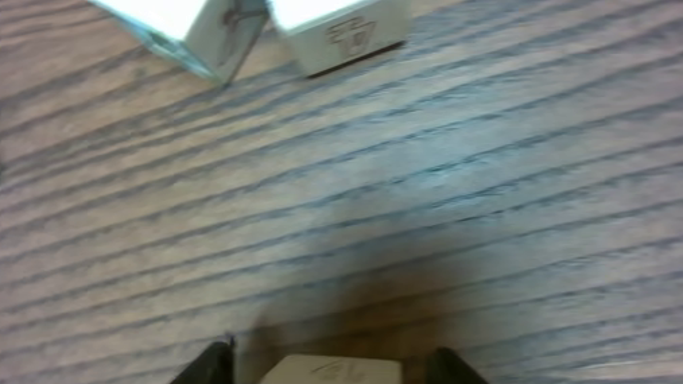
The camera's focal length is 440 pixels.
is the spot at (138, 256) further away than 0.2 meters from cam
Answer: No.
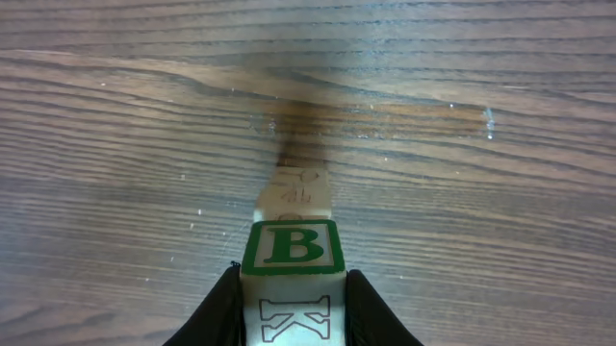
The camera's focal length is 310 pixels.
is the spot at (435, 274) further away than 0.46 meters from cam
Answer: No.
